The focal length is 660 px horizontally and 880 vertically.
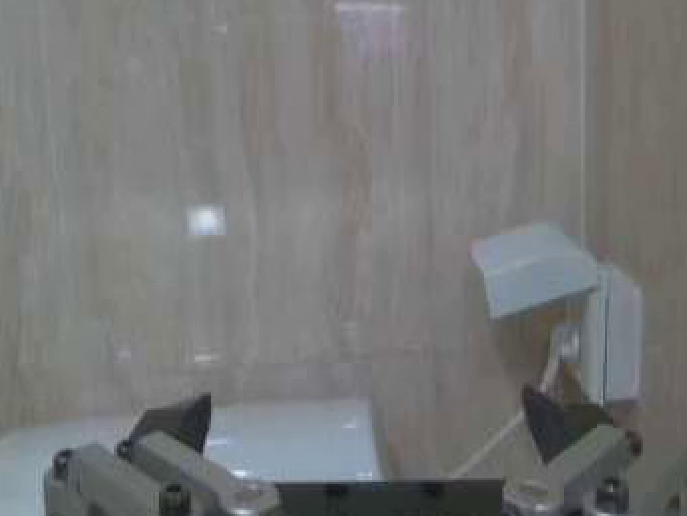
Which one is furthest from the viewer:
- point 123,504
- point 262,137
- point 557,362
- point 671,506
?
point 262,137

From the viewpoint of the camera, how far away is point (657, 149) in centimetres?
59.7

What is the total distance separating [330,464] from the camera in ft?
2.016

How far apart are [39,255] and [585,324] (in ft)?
2.043

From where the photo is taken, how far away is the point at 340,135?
0.756 m

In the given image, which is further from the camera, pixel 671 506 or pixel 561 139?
pixel 561 139

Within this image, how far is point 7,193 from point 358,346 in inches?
17.34

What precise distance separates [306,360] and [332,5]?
320 mm

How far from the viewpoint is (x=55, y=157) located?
2.478 ft

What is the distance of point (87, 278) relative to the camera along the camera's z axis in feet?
2.560

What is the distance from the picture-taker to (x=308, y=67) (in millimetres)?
742

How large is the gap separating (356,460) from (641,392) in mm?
292

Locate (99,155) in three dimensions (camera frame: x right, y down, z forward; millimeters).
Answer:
(-287, -91, 755)

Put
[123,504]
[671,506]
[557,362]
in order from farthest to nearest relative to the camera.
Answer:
[557,362] → [671,506] → [123,504]

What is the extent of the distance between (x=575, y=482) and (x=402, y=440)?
677 mm

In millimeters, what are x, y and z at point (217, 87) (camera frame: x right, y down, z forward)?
(-146, -149, 744)

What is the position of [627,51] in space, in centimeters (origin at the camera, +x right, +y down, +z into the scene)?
(28.8, -15.8, 64.7)

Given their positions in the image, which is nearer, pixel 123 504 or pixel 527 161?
pixel 123 504

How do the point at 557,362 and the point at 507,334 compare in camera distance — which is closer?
the point at 557,362

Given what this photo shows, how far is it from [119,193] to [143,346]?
143mm

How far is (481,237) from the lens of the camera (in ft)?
2.557

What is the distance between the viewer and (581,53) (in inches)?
29.32

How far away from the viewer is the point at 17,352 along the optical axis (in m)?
0.794
